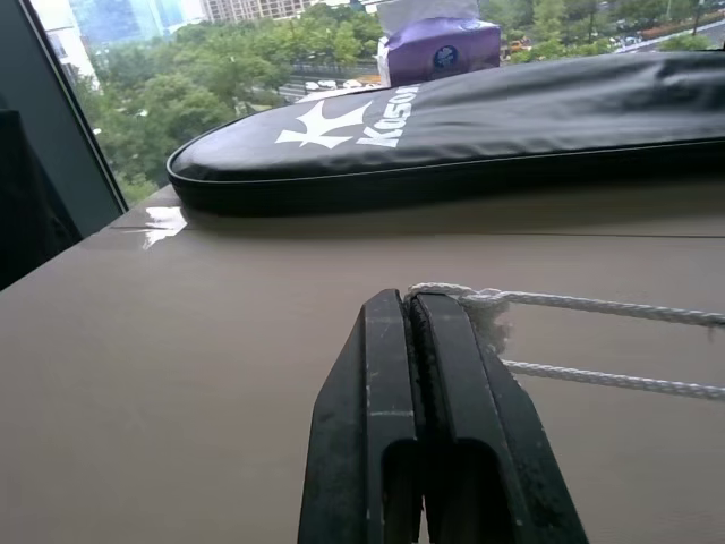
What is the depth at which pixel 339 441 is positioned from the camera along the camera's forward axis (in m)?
0.061

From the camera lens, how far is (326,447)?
6.0 centimetres

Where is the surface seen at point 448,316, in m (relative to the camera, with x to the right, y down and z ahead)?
(0.015, 0.008, 0.079)

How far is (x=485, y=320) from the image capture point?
0.325 feet

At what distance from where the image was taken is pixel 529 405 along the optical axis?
0.209ft

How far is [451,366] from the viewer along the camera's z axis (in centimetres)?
6.8

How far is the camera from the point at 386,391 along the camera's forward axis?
0.215 feet

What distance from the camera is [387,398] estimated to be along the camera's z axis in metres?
0.064

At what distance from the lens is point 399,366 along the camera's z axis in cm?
6.9

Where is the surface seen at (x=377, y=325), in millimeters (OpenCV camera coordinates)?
(2, 9, 79)

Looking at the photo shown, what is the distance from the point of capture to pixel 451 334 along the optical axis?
74 mm

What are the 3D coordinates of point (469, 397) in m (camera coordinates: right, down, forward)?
(0.015, 0.018, 0.065)
